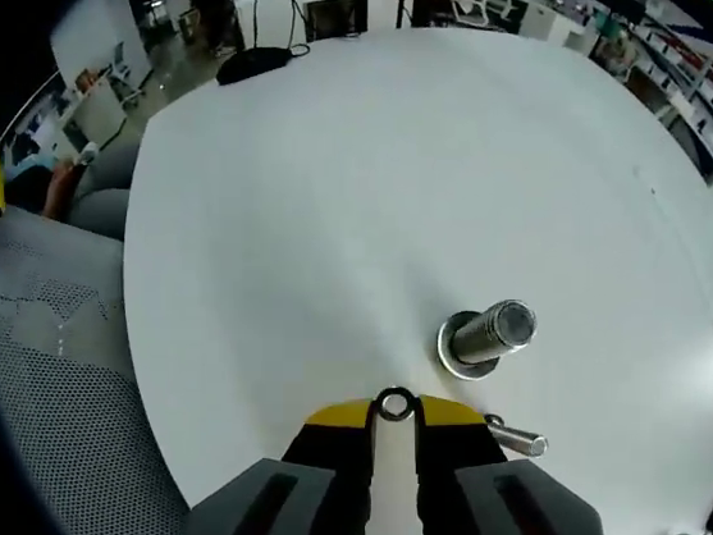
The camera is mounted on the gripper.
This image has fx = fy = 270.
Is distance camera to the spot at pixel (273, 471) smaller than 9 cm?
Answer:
yes
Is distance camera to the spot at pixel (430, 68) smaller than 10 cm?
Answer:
no
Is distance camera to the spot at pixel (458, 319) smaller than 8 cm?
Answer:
no
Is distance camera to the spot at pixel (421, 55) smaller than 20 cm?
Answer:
no
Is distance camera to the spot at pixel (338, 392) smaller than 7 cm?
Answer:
no
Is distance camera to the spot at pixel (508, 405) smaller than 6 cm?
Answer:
no
